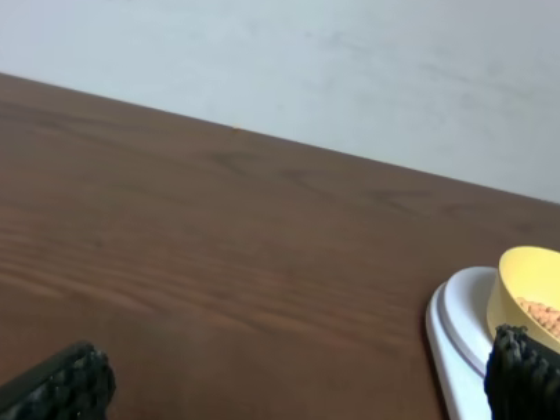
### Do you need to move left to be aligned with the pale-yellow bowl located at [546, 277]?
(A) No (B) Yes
A

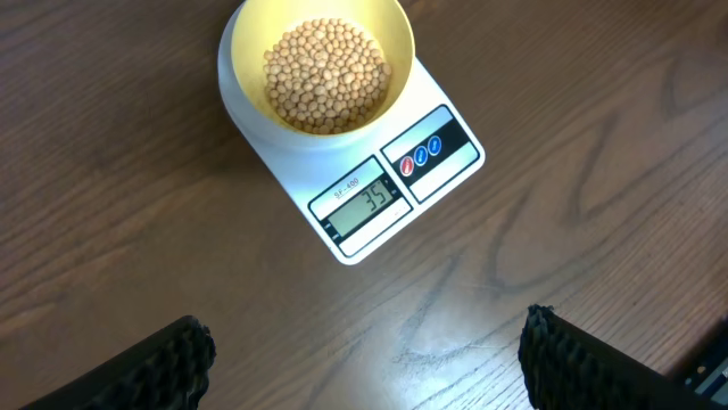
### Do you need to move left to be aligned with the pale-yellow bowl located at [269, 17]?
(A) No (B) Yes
B

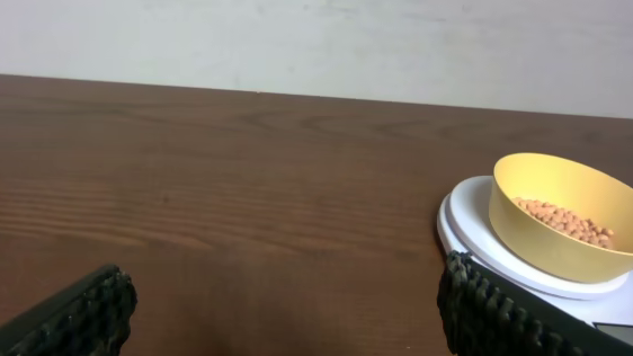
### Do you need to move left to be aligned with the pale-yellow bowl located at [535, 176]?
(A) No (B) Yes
A

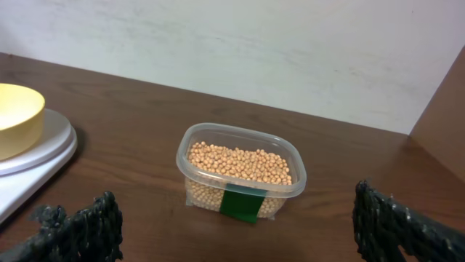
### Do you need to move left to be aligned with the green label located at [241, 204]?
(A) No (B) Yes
A

